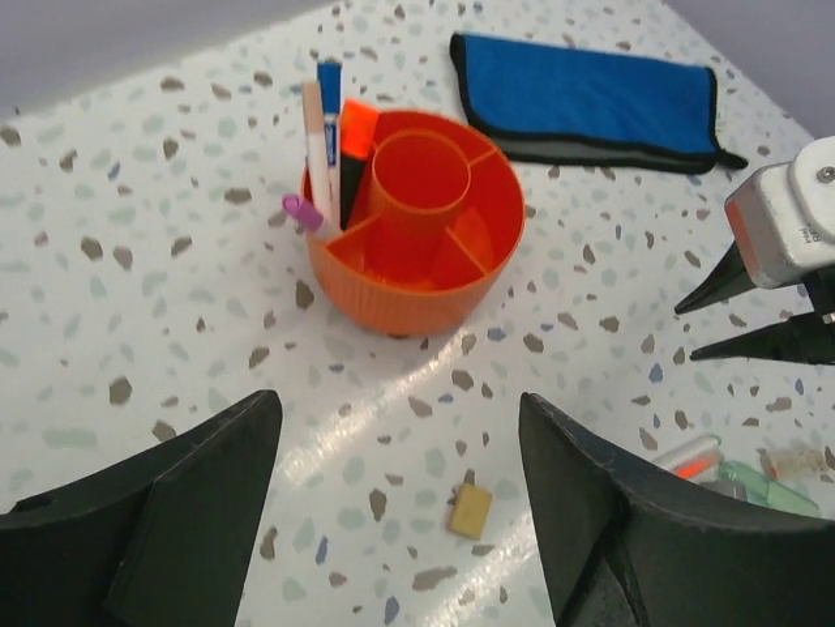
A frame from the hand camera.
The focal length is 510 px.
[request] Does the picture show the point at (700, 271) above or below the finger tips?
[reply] above
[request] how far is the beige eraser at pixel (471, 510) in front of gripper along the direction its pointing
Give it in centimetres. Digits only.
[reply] 5.2
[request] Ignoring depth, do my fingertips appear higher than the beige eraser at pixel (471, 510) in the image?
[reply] yes
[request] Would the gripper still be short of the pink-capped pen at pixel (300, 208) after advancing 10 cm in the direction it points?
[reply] yes
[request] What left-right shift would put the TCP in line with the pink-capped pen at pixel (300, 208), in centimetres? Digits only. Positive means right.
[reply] -5.6
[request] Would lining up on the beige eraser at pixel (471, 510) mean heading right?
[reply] yes
